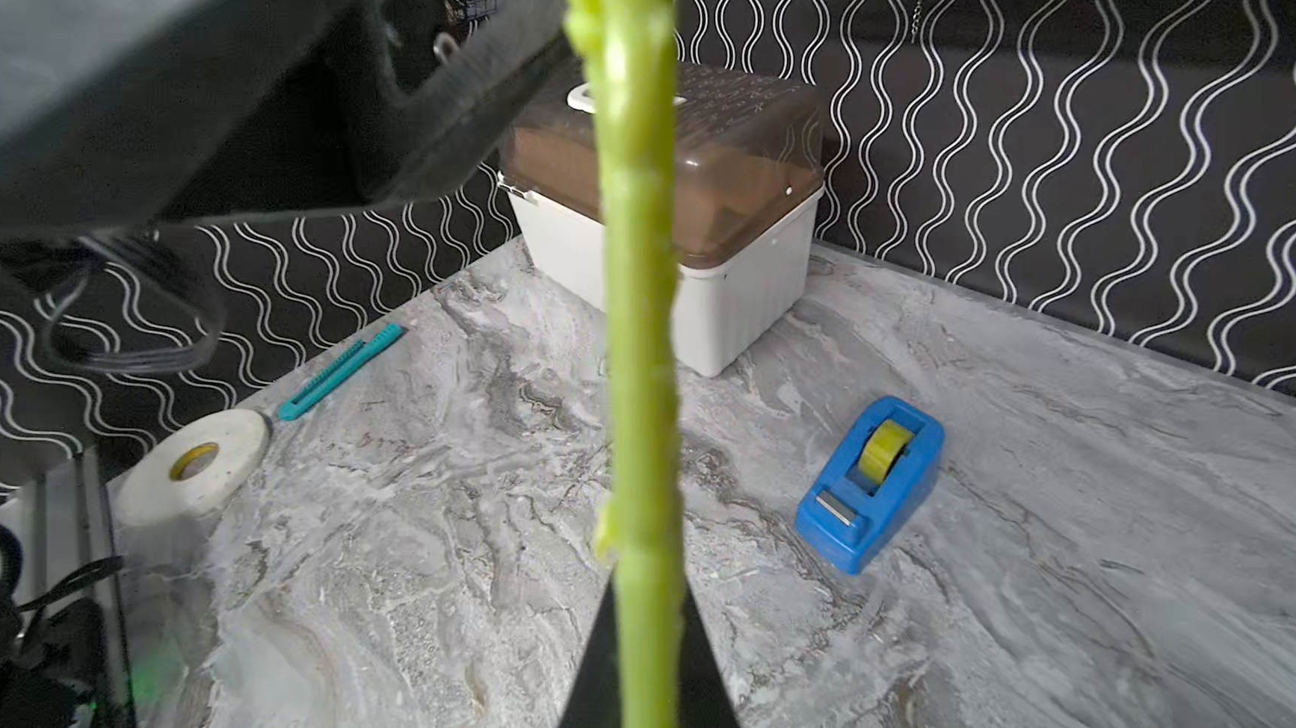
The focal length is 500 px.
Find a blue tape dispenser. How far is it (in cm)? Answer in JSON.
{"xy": [868, 492], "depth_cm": 35.6}
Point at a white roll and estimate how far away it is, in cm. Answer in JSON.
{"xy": [190, 473], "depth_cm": 50.4}
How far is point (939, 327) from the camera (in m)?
0.51
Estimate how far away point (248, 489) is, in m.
0.47
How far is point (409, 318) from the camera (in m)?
0.64
